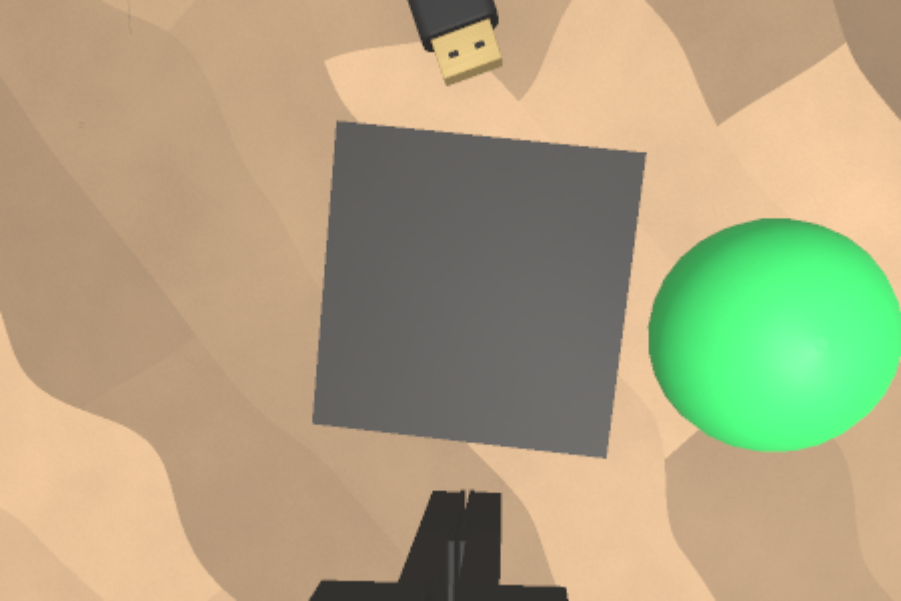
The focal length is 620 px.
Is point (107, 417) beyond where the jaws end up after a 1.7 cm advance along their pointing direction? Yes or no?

Yes.

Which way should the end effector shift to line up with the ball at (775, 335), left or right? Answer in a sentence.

In this image, the ball at (775, 335) sits on the gripper's right.

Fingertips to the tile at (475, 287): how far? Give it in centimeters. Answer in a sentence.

Distance from the claw tips to the tile at (475, 287) is estimated at 6.7 cm.

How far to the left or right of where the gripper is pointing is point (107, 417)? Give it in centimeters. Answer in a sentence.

The lateral offset of point (107, 417) from the gripper fingertips is 11.4 cm left.

